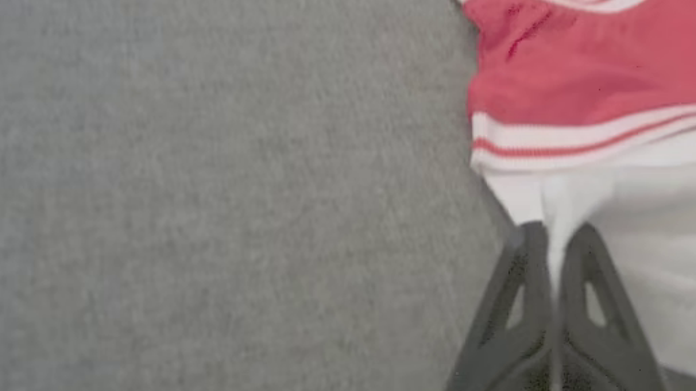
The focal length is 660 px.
- Depth estimate for the spot at pixel (192, 228), please. Report lengths in centimetres. Tell me briefly.
- Depth: 15.6 centimetres.
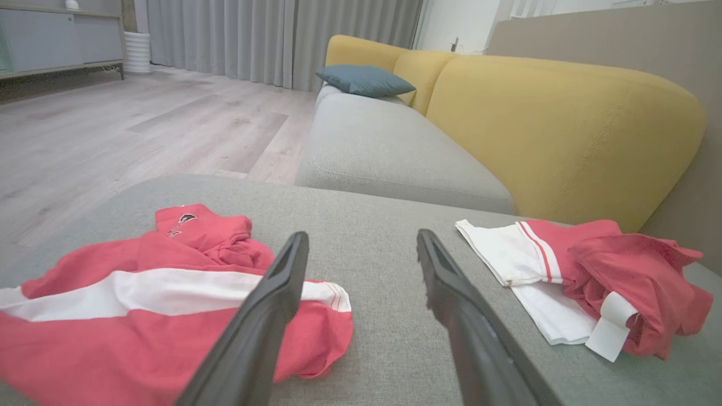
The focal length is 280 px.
- Depth estimate for the spot at pixel (651, 232), please. Report lengths in centimetres. Tell me briefly.
- Depth: 68.1 centimetres.
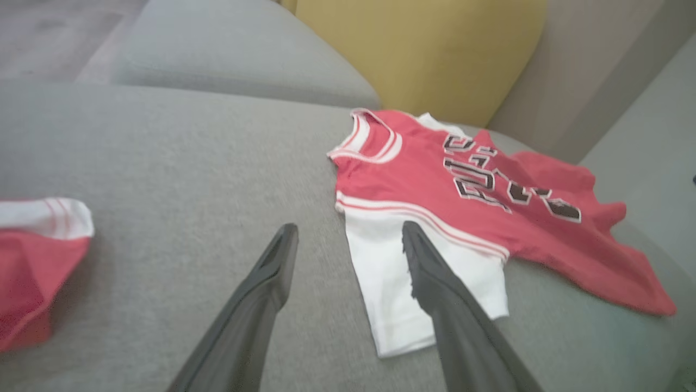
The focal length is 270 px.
- Depth estimate for the spot at pixel (629, 61), please. Report lengths in centimetres. Tell me briefly.
- Depth: 53.8 centimetres.
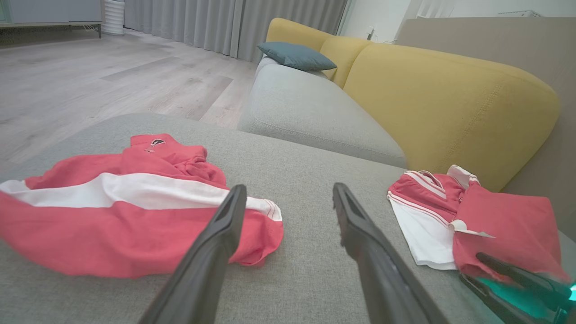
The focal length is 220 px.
- Depth estimate for the spot at pixel (122, 33), please. Report lengths in centimetres. Tell me briefly.
- Depth: 259.7 centimetres.
